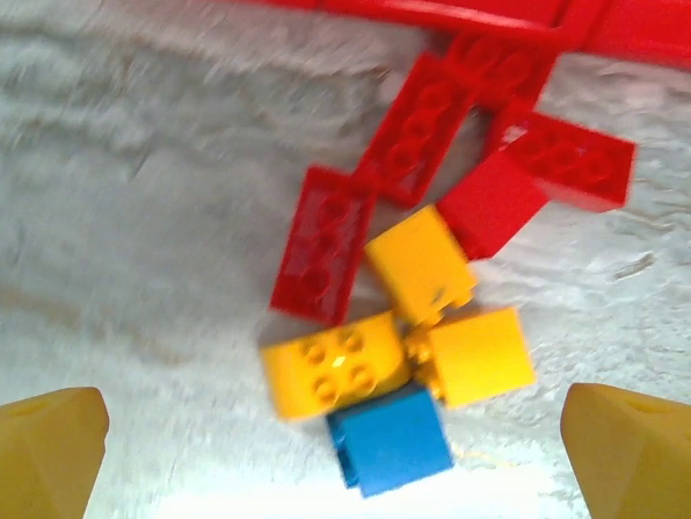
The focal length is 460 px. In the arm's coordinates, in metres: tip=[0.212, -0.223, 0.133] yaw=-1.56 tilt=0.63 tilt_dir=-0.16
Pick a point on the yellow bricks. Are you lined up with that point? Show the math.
Yellow bricks: pixel (332, 363)
Spot straight below the gripper: (304, 366)
Offset right in the picture ≈ 0.012 m
Offset up in the picture ≈ 0.000 m
Picture right, in the arm's axes = (cos(yaw), sin(yaw)) = (cos(-1.56), sin(-1.56)) = (0.011, -1.000)
Picture up, in the arm's axes = (-sin(yaw), cos(yaw)) = (1.000, 0.011)
Move = offset right × picture right + offset up × picture up = 0.012 × (0.011, -1.000) + 0.000 × (1.000, 0.011) = (0.000, -0.012) m
New position = tip + move = (0.212, -0.223) + (0.000, -0.012) = (0.212, -0.235) m
Distance to move = √(0.000² + (-0.012)²) = 0.012 m
Lined up (within 0.02 m)? 0.012 < 0.02, so yes
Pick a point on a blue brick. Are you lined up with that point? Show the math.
Blue brick: pixel (390, 440)
Spot straight below the gripper: (304, 366)
Offset right in the picture ≈ 0.033 m
Offset up in the picture ≈ -0.028 m
Picture right, in the arm's axes = (cos(yaw), sin(yaw)) = (cos(-1.56), sin(-1.56)) = (0.011, -1.000)
Picture up, in the arm's axes = (-sin(yaw), cos(yaw)) = (1.000, 0.011)
Move = offset right × picture right + offset up × picture up = 0.033 × (0.011, -1.000) + (-0.028) × (1.000, 0.011) = (-0.028, -0.033) m
New position = tip + move = (0.212, -0.223) + (-0.028, -0.033) = (0.184, -0.256) m
Distance to move = √((-0.028)² + (-0.033)²) = 0.043 m
Lined up (within 0.02 m)? 0.043 ≥ 0.02, so no
